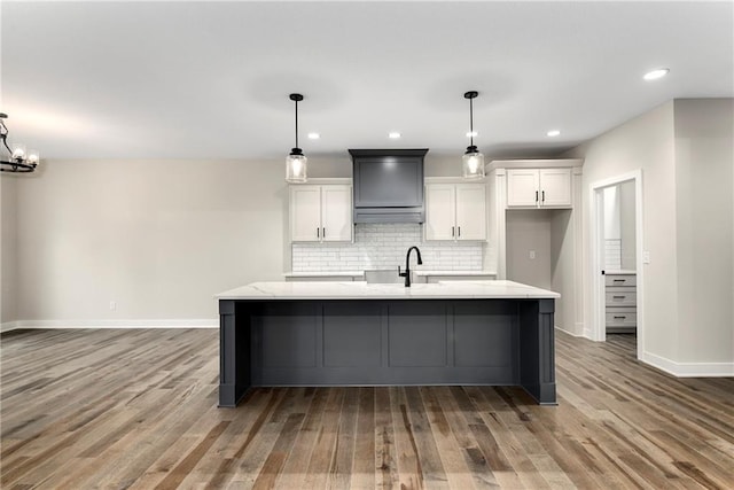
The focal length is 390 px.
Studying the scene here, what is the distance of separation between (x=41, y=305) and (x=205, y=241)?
2755mm

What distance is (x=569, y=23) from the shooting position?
2.41m

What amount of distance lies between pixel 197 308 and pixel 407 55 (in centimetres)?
498

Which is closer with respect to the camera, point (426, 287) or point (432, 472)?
point (432, 472)

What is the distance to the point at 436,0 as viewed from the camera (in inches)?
86.5

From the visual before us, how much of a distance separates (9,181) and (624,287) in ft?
30.1

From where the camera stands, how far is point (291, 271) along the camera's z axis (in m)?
6.08

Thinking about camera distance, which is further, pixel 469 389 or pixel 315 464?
pixel 469 389

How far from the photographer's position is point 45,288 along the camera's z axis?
6109mm

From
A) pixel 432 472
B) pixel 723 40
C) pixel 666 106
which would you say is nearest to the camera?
pixel 432 472

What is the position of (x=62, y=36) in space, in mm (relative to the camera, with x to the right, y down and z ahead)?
(-1971, -1351, 2529)

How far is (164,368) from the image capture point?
4008 mm

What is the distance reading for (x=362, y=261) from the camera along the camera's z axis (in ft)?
19.8

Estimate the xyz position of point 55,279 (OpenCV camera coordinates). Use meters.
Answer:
(-4.87, 0.54, 6.11)

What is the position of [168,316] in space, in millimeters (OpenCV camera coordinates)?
(-3106, 1110, 6098)

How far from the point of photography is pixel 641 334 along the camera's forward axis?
13.6 feet

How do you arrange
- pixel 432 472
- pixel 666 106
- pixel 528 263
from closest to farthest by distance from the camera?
pixel 432 472 < pixel 666 106 < pixel 528 263

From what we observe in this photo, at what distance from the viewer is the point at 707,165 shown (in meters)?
3.68

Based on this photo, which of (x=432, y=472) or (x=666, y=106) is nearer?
(x=432, y=472)

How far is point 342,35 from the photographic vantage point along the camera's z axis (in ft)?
8.32

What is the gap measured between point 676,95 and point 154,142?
586 cm

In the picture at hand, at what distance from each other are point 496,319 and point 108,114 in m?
4.34

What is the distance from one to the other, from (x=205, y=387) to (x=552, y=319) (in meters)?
2.99
